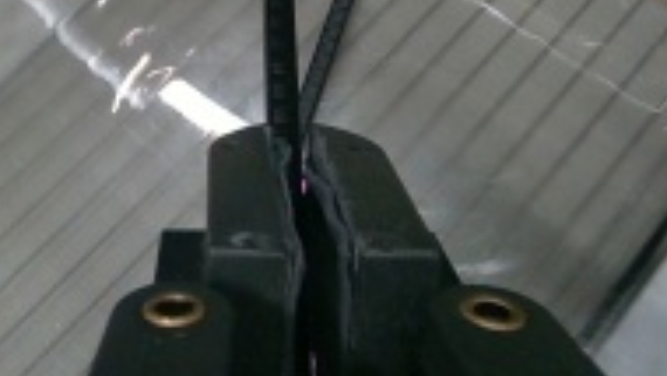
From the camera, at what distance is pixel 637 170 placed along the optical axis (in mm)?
199

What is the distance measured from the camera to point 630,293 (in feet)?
0.618

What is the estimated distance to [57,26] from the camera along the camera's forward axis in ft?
0.688

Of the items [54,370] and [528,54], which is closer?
[54,370]

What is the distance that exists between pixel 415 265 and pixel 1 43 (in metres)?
0.163

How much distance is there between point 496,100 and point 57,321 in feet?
0.409

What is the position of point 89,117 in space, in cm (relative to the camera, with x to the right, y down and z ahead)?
(-6.7, -1.9, 20.1)

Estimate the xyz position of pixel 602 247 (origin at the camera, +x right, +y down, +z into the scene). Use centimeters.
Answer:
(6.1, 1.3, 19.2)

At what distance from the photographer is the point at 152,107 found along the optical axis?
0.664ft

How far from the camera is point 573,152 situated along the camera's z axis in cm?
20.1

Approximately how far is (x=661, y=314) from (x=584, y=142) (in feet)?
0.143

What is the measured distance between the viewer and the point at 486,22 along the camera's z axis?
21.4 centimetres

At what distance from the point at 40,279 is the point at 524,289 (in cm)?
11.7

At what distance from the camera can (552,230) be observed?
0.194 m

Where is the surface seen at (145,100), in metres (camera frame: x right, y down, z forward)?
(-0.052, -0.024, 0.203)

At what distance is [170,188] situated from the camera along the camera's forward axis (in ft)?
0.638

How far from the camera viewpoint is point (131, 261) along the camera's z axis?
7.36 inches

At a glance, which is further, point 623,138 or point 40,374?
point 623,138

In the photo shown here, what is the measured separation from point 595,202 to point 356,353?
0.135m

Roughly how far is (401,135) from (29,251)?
0.328 ft

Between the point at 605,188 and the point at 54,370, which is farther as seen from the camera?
the point at 605,188
